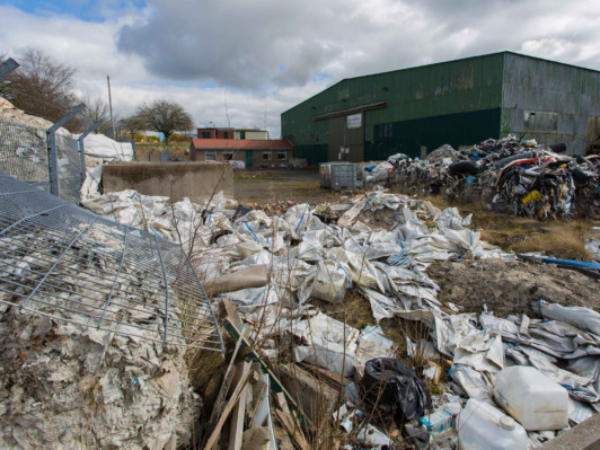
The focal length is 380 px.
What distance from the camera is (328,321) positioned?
125 inches

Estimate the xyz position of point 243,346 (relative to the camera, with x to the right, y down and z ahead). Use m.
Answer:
(-0.32, 0.69, 2.18)

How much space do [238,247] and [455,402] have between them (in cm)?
306

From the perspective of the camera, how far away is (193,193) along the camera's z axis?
29.3 ft

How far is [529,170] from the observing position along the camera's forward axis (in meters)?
7.92

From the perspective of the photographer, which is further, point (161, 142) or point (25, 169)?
point (161, 142)

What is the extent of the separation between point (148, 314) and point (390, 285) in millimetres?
2712

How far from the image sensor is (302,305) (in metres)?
3.49

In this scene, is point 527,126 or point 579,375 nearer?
point 579,375

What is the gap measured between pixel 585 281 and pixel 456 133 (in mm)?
16880

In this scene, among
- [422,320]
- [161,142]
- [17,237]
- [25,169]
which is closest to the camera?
[17,237]

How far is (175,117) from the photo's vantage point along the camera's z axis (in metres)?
42.1

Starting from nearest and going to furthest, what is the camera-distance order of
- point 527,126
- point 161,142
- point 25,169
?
point 25,169, point 527,126, point 161,142

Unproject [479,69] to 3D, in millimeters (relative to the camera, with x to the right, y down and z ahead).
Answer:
(8660, -7481, 17517)

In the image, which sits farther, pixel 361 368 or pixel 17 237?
pixel 361 368

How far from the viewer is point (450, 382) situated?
2.57m

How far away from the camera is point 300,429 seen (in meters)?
1.87

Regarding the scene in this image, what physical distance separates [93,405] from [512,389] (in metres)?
2.22

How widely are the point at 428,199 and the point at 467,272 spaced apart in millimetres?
5820

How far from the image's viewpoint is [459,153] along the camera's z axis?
506 inches

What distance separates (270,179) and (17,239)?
63.7ft

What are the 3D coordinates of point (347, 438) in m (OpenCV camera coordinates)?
(0.26, 1.16, 2.04)

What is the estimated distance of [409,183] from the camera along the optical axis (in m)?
11.8
